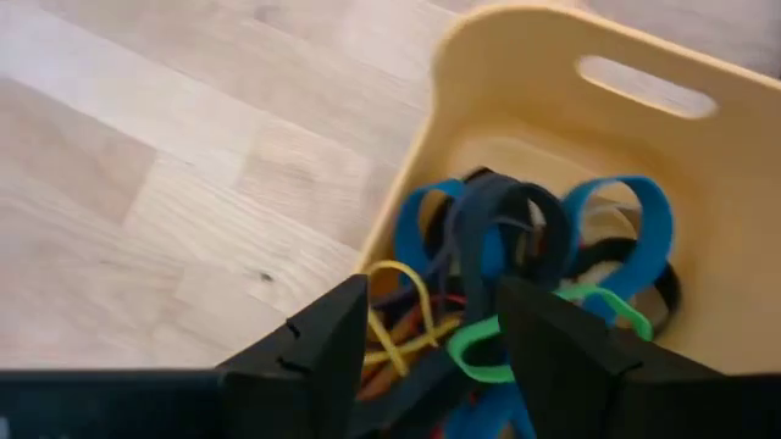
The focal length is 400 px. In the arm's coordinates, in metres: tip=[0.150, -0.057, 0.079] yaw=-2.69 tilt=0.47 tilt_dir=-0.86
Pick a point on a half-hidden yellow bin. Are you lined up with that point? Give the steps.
Half-hidden yellow bin: at (525, 120)
Spot straight below the gripper: (435, 280)
Offset right in the picture ≈ 0.042 m
Offset up in the picture ≈ 0.074 m
Picture right, in the arm's axes = (cos(yaw), sin(yaw)) = (cos(-2.69), sin(-2.69)) = (-0.900, -0.436)
Picture up, in the arm's axes = (-sin(yaw), cos(yaw)) = (0.436, -0.900)
Move = offset right × picture right + offset up × picture up = 0.042 × (-0.900, -0.436) + 0.074 × (0.436, -0.900) = (-0.006, -0.085) m
Target = tip + move = (0.150, -0.057) + (-0.006, -0.085) = (0.144, -0.142) m
Length of the move = √((-0.006)² + (-0.085)²) = 0.085 m
Lined up (within 0.02 m)? 0.085 ≥ 0.02, so no
